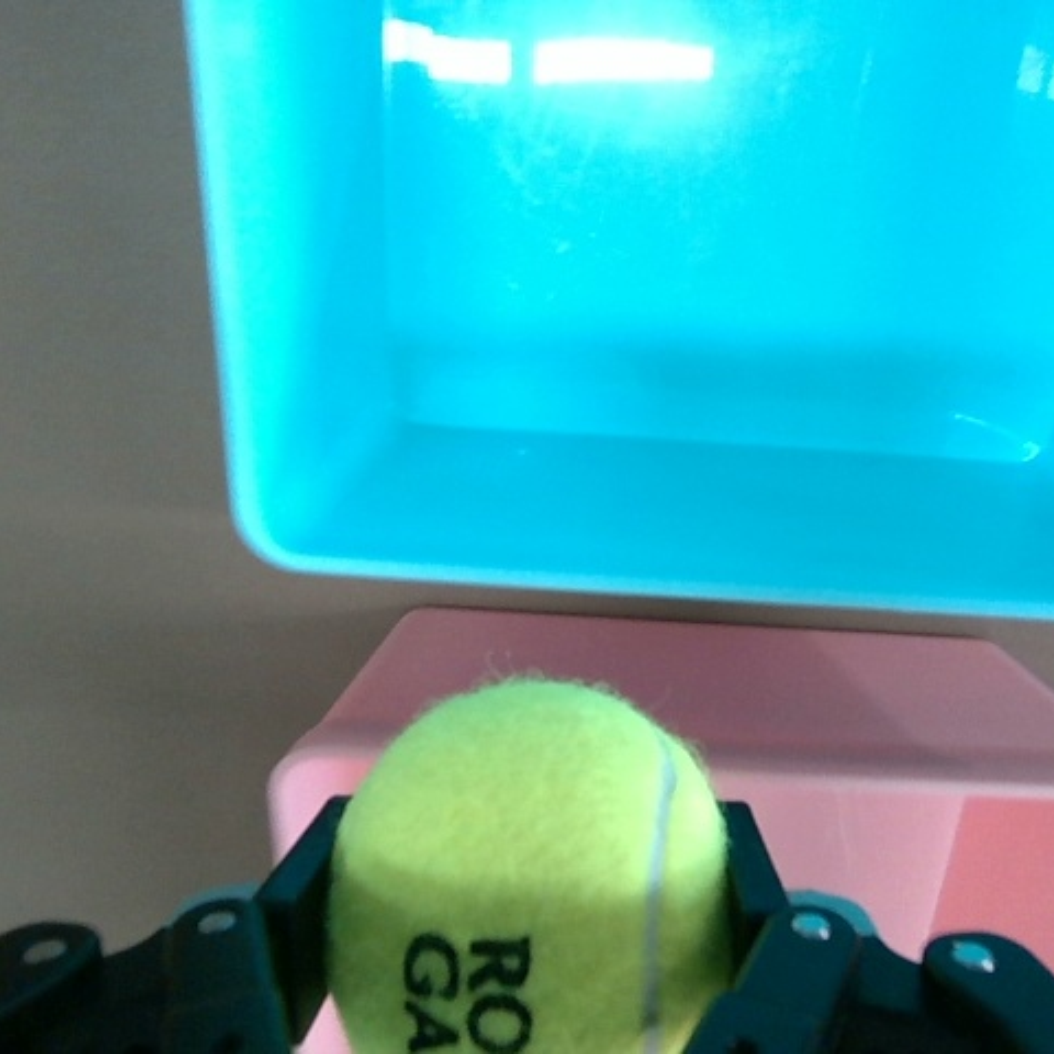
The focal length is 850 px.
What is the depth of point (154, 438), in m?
0.28
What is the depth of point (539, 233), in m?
0.26
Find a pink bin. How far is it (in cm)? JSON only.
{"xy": [918, 780], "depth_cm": 21.3}
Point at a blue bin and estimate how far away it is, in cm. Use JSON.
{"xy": [855, 301], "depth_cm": 26.9}
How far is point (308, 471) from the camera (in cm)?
21.5
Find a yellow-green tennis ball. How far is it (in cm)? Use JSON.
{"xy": [530, 861], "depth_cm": 11.2}
